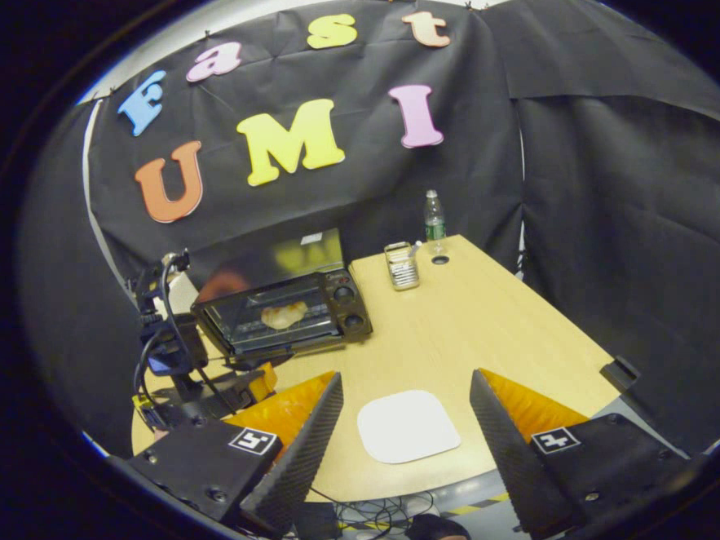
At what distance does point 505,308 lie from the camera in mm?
491

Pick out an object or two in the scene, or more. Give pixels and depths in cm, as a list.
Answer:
- white plate [408,426]: 31.2 cm

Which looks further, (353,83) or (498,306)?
(353,83)

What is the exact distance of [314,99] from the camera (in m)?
0.762

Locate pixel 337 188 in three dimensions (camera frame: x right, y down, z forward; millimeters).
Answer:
(-92, -338, 912)

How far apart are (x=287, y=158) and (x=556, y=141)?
1024 millimetres

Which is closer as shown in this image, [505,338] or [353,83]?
[505,338]

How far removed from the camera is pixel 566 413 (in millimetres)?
65

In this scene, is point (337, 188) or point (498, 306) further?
point (337, 188)

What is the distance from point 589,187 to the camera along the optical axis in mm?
609

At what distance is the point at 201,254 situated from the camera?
2.821ft

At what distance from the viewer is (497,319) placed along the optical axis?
47.1 centimetres

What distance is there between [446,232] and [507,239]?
1.127 feet

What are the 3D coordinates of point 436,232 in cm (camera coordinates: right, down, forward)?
(24.0, -13.8, 79.0)

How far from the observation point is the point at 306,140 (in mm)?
829

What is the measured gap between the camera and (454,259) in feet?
2.423

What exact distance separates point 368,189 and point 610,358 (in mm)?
929

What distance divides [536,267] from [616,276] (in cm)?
45.0
